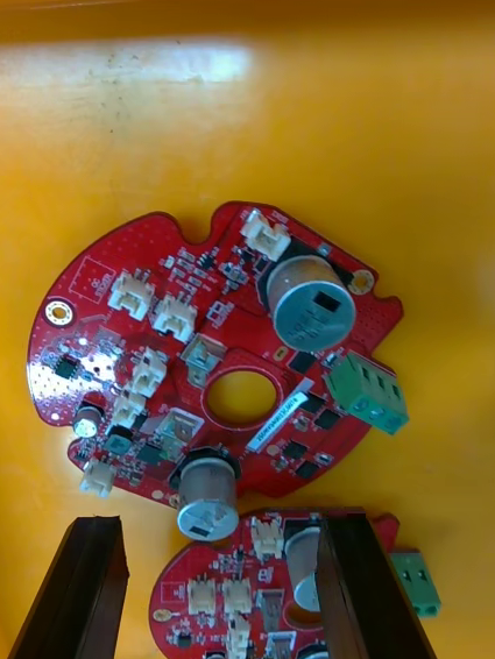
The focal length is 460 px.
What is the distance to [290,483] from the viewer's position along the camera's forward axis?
0.451ft

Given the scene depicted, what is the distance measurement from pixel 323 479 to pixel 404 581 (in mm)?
38

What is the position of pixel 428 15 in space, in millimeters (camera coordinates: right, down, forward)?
(35, -60, 87)

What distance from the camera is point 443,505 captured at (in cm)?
14.2

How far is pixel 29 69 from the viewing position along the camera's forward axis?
0.093 meters

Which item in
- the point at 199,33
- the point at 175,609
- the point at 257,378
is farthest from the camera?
the point at 175,609

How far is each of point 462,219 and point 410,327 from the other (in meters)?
0.028

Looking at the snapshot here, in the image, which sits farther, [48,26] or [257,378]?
[257,378]

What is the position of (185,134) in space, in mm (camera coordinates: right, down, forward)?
(-13, -43, 98)

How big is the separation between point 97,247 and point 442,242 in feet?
0.255

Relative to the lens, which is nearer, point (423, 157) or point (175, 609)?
point (423, 157)

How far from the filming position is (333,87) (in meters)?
0.093

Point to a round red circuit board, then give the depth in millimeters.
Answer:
(242, 611), 138 millimeters

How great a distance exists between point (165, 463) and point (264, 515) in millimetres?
32

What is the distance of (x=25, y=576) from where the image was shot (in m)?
0.171

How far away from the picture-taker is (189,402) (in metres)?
0.118

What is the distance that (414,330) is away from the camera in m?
0.116

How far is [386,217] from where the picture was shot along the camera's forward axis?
104mm
